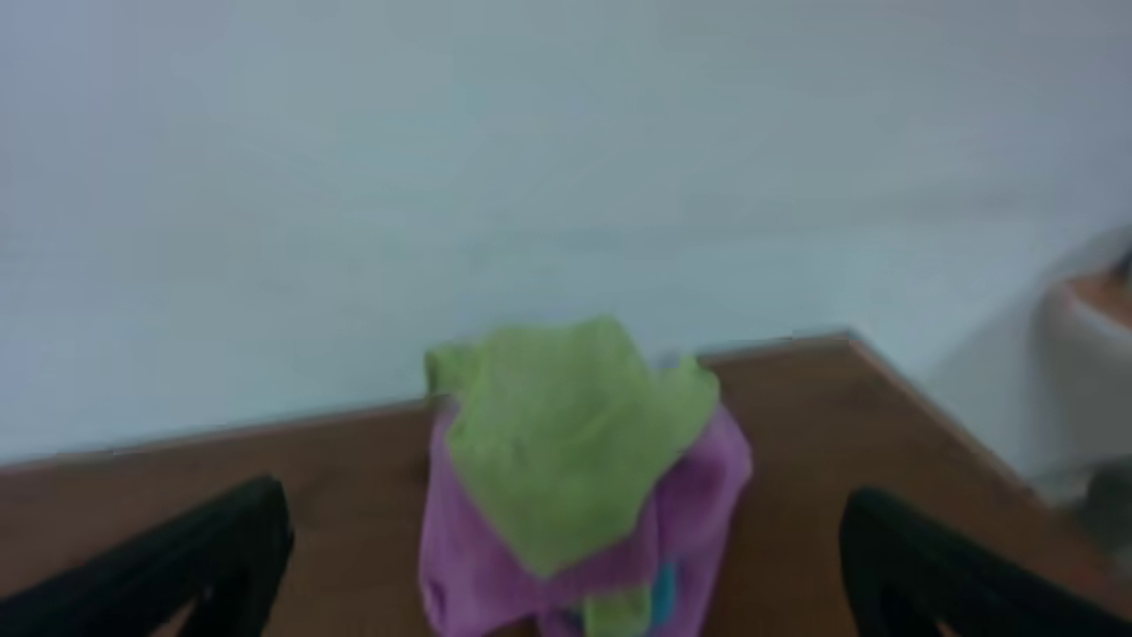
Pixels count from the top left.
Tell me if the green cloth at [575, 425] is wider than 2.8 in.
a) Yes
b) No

a

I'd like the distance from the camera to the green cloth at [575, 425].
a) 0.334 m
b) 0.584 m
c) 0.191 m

a

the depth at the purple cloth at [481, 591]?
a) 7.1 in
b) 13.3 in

b

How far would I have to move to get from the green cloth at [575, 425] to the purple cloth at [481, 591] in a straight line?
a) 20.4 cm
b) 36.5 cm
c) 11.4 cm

c

